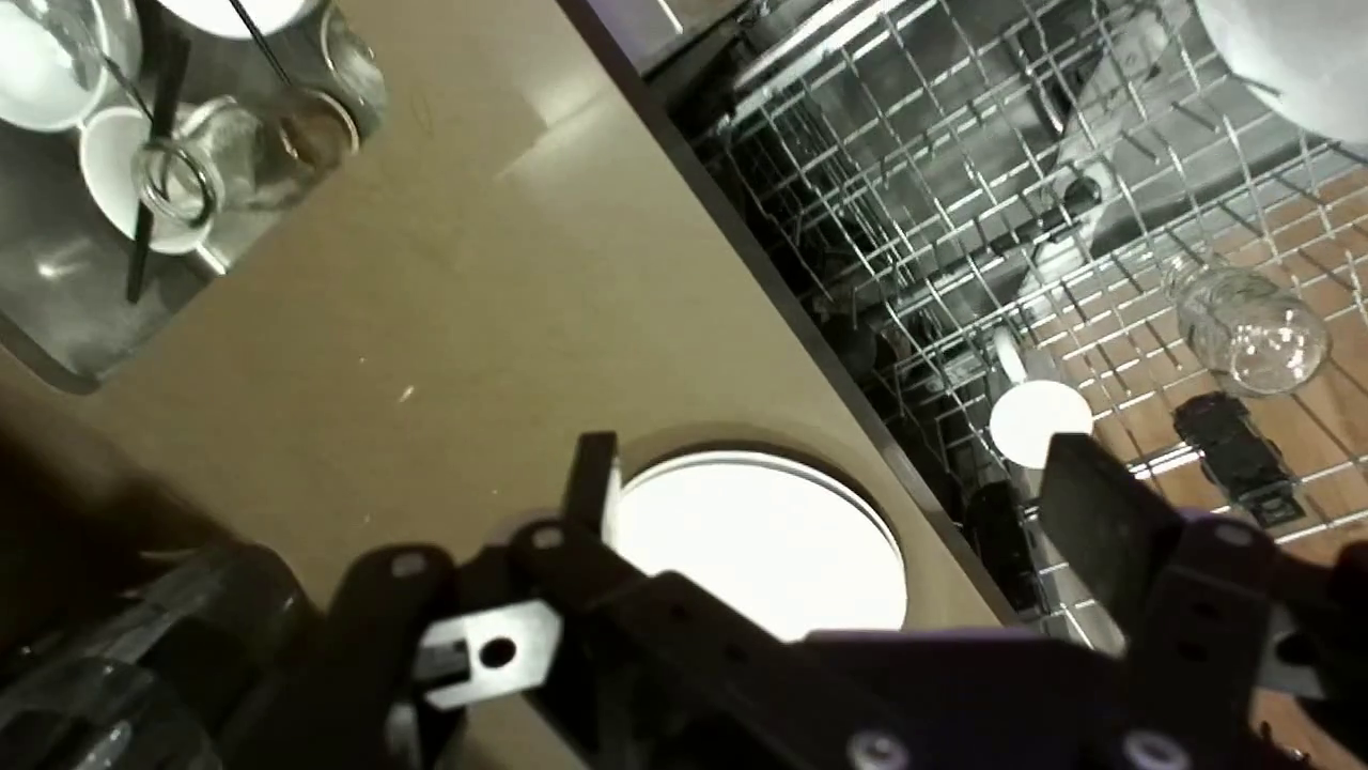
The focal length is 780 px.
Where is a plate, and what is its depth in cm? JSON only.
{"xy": [765, 545], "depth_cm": 48.7}
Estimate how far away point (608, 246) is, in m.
0.43
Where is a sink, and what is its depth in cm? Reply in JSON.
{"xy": [64, 289], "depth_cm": 63.4}
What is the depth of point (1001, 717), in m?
0.08
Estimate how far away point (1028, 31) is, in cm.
63.9
